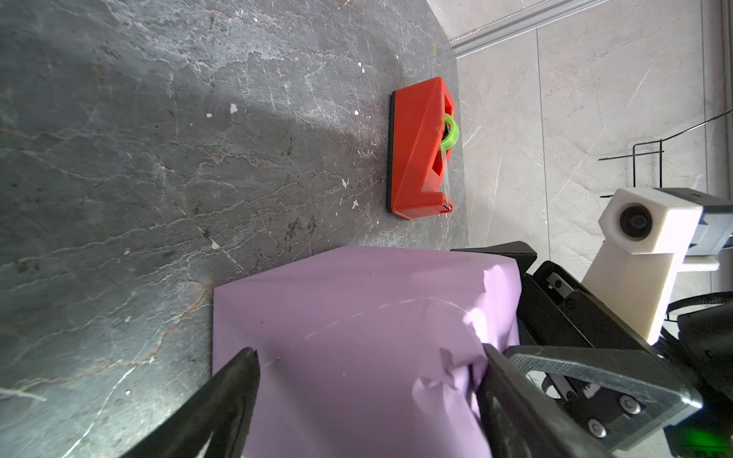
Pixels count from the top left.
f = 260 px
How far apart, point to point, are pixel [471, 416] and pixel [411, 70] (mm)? Around 426 millimeters
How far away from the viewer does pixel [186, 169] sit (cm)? Around 13.4 centimeters
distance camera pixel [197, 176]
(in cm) Around 13.8 centimeters
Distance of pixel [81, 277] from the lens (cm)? Around 10.1 centimeters
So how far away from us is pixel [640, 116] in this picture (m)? Around 0.531 meters
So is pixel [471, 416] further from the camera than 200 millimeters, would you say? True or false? False
